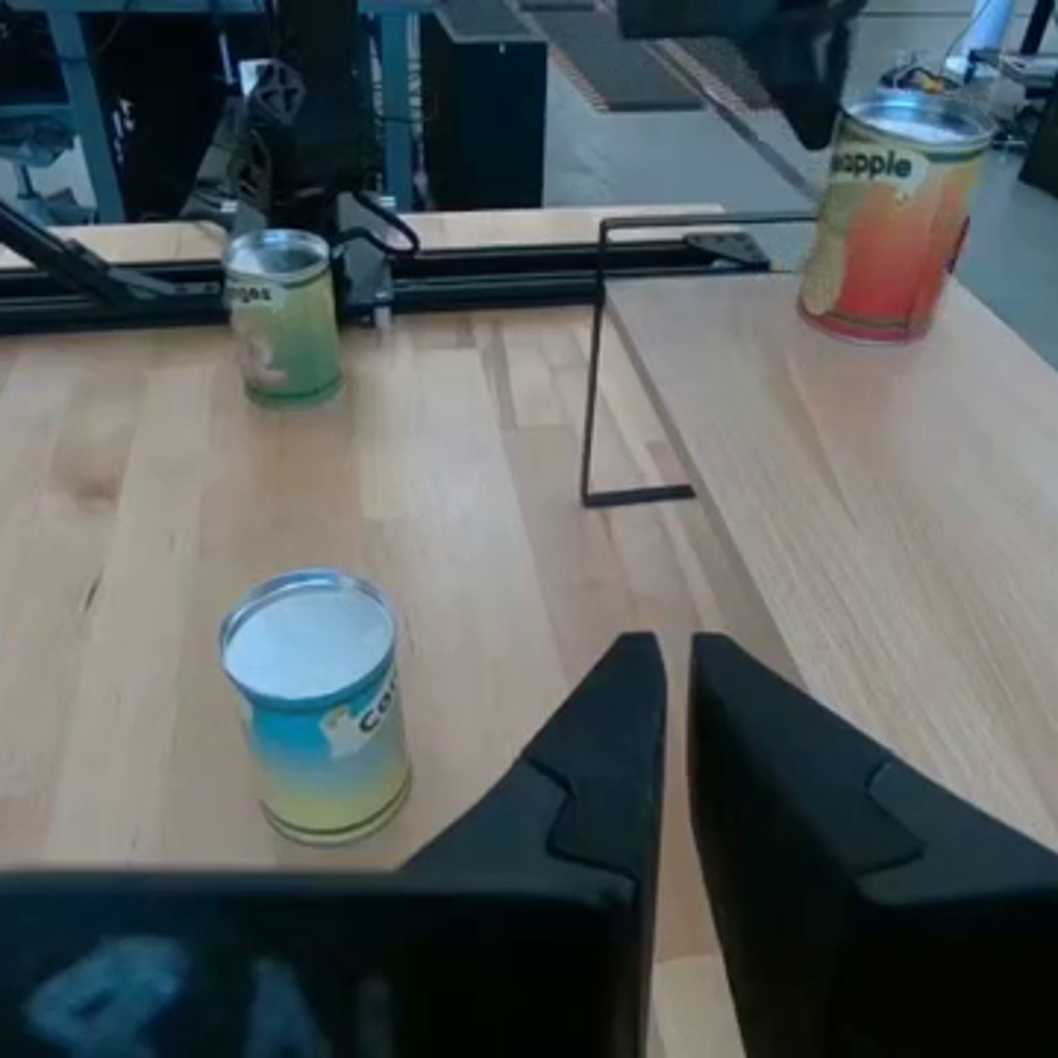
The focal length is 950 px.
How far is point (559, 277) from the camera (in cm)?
79.0
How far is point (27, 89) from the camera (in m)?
1.819
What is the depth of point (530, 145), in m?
2.574
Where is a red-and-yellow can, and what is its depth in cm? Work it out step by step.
Position in the image: (894, 216)
Edge pixels: (866, 336), (920, 93)
Size in the image = sqrt((920 - 866)^2 + (336 - 93)^2) = 249 px
True size ≈ 11.3 cm
Distance = focal length * true size / size in the image = 950 * 11.3 / 249 = 43.1 cm
